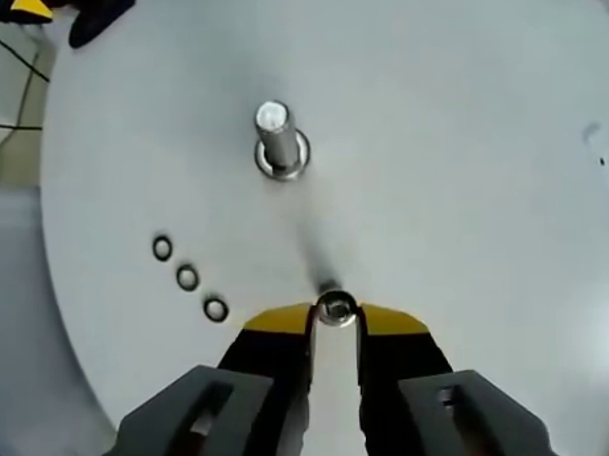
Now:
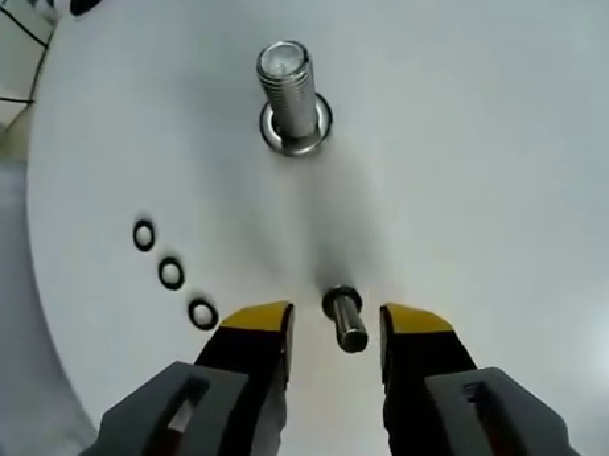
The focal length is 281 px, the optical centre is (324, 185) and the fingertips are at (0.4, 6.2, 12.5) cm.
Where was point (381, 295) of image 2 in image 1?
[366, 296]
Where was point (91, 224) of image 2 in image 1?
[111, 241]
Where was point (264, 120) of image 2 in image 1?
[258, 152]
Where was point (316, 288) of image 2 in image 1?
[313, 291]
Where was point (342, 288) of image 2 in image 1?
[333, 292]
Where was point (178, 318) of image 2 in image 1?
[194, 314]
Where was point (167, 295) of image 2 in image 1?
[183, 296]
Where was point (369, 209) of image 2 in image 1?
[346, 221]
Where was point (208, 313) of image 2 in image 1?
[220, 308]
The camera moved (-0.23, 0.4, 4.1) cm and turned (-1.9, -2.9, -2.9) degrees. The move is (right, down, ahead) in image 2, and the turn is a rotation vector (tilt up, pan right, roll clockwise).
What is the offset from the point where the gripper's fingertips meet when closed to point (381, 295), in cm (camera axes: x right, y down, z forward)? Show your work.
Match in image 1: (366, 296)
Lens distortion: too large to triangulate
Depth by eye ≈ 13.5 cm
Right of the camera ≈ 2.9 cm
Down from the camera ≈ 5.7 cm
From the fingertips = (right, down, depth) - fingertips = (2.9, 5.7, 13.5) - (0.4, 6.2, 12.5) = (2.5, -0.5, 1.0) cm
Between the fingers? maybe
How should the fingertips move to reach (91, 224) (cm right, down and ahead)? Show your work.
Match in image 1: (111, 241)
Lens distortion: too large to triangulate
Depth by eye ≈ 14.5 cm
Right of the camera ≈ -16.2 cm
Down from the camera ≈ 2.7 cm
From the fingertips = (right, down, depth) - fingertips = (-16.2, 2.7, 14.5) - (0.4, 6.2, 12.5) = (-16.6, -3.5, 2.0) cm
Between the fingers? no
